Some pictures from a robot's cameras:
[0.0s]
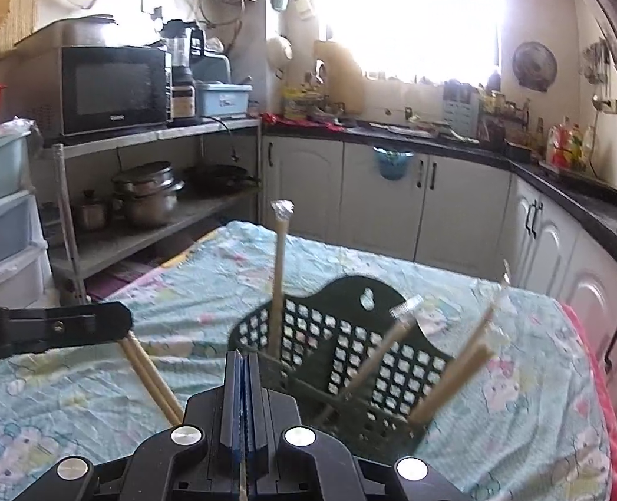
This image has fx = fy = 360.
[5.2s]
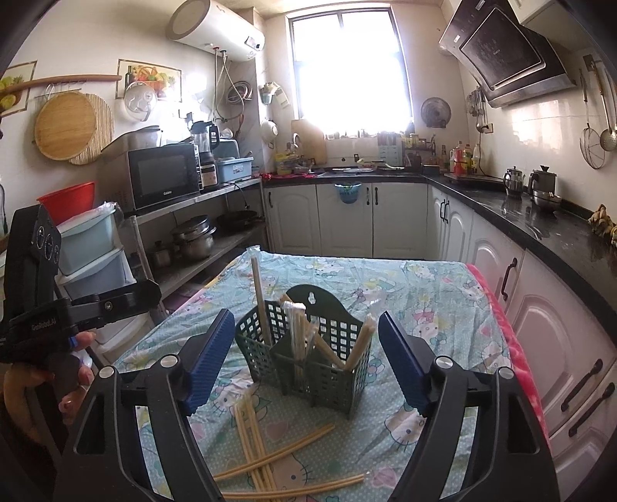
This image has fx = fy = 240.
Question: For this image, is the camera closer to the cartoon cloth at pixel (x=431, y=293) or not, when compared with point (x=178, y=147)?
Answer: Yes

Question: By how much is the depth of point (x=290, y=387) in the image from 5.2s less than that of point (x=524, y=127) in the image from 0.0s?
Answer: 139.7 centimetres

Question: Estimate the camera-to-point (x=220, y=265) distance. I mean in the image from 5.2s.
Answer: 143.4 centimetres

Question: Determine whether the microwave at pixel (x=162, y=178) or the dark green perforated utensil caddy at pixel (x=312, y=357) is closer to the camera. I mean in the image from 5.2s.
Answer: The dark green perforated utensil caddy

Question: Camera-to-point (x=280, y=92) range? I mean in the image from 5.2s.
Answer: 190.2 centimetres

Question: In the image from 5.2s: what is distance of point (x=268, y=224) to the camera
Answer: 188.0 centimetres

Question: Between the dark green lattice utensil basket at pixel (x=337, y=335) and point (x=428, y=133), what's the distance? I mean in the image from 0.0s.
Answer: 170.6 centimetres

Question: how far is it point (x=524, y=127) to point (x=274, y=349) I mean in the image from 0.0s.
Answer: 203.5 centimetres

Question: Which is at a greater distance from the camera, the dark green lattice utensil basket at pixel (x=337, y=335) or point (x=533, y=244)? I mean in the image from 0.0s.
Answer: Point (x=533, y=244)

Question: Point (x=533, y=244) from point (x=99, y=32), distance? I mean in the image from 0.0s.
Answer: 151.9 centimetres

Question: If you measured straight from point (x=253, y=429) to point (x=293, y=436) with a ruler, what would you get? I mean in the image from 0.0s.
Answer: 1.1 centimetres

